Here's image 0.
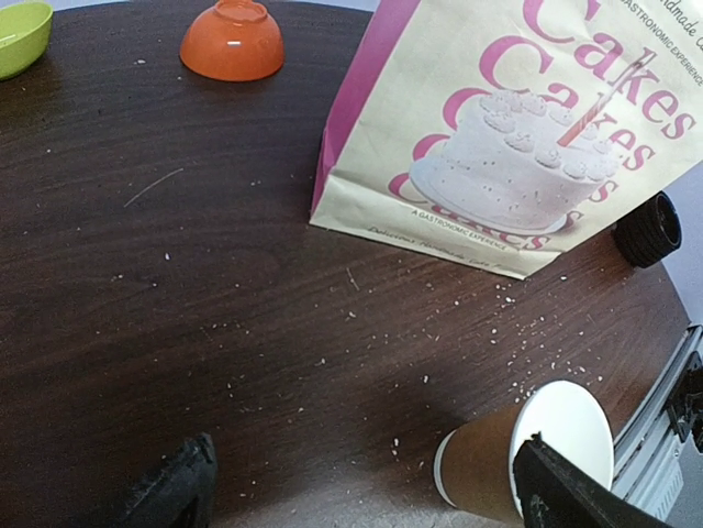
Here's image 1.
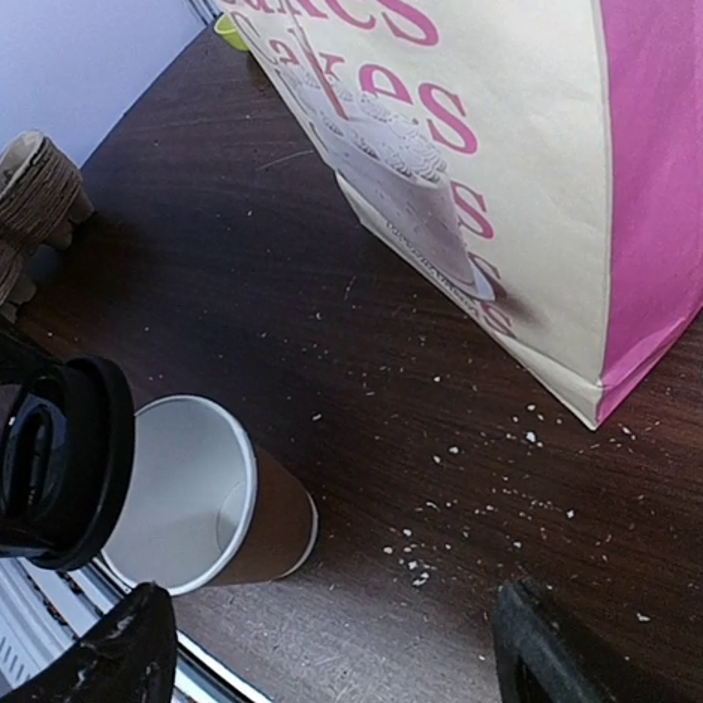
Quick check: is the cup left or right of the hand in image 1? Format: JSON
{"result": "left"}
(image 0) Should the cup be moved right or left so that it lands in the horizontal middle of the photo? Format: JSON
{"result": "left"}
